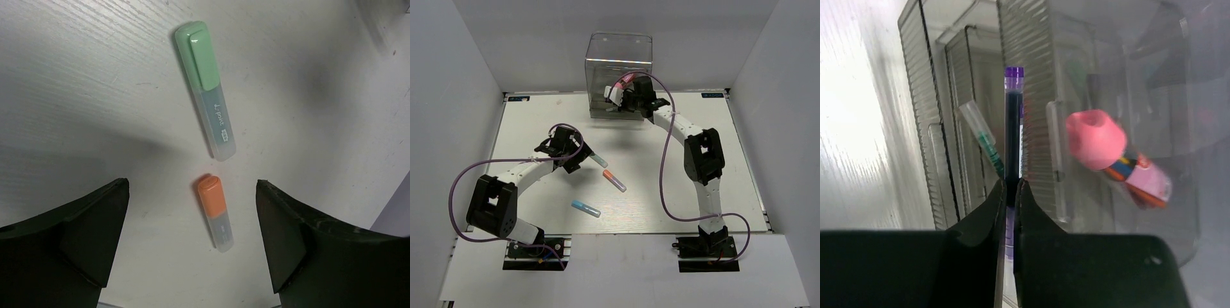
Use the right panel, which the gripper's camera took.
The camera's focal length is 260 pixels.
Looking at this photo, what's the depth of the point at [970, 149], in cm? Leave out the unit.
28.6
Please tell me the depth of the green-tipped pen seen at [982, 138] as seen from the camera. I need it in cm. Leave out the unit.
22.3
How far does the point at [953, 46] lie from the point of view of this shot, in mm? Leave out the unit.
275
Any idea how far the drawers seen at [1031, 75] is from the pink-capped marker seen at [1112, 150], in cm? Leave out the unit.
8.6
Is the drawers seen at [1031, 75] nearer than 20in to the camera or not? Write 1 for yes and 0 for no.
1
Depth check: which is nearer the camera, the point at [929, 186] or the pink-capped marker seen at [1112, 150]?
pink-capped marker seen at [1112, 150]
